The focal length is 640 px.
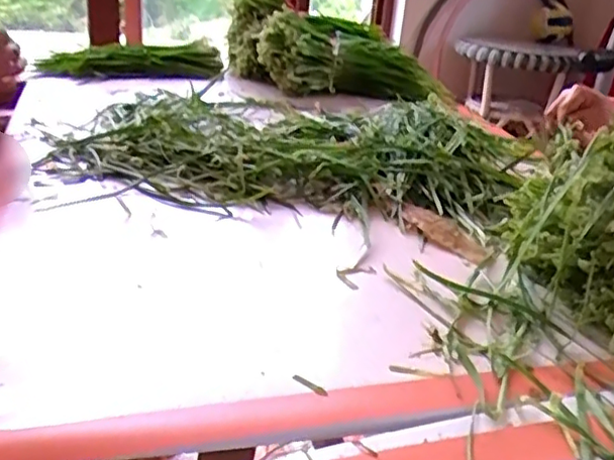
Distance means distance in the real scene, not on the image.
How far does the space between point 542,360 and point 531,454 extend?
0.112 metres

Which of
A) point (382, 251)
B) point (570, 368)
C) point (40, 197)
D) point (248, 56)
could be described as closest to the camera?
point (570, 368)

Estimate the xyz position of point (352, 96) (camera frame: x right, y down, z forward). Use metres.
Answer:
(0.088, -0.257, 1.234)

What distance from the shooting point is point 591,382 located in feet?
1.564

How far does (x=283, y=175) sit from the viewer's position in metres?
0.782

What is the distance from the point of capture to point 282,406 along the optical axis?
1.408 ft

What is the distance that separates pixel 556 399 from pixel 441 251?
0.786 ft

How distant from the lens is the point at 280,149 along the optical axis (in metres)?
0.826

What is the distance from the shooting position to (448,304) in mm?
566

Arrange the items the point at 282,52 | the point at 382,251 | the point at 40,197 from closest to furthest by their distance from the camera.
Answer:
the point at 382,251, the point at 40,197, the point at 282,52

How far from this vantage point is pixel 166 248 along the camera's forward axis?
0.675m

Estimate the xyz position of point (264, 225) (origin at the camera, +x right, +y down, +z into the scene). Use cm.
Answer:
(-4.7, -0.5, 71.1)

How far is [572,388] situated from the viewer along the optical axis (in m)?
0.469

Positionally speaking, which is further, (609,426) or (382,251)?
(382,251)

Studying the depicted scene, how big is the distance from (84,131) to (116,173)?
0.205m

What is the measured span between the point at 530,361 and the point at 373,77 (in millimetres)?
862

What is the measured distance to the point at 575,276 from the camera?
1.936 feet

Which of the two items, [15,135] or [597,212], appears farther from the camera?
[15,135]

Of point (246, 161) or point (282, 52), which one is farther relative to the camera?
point (282, 52)

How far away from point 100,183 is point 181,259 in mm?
161

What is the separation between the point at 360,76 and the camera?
1242 millimetres

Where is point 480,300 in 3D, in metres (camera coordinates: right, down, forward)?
(0.154, 0.063, 0.573)

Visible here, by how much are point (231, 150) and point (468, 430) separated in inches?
19.91
